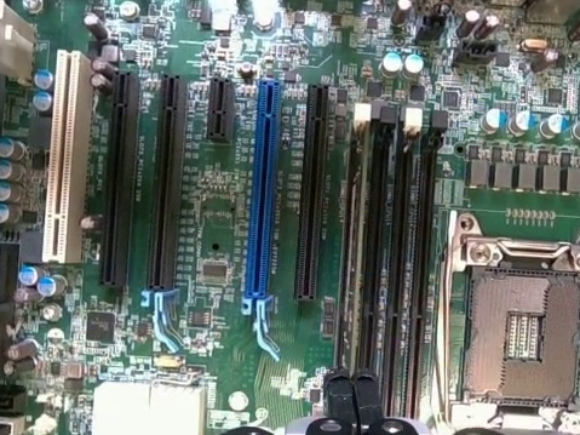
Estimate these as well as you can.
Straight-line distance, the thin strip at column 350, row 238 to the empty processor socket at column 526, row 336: 0.09 m.
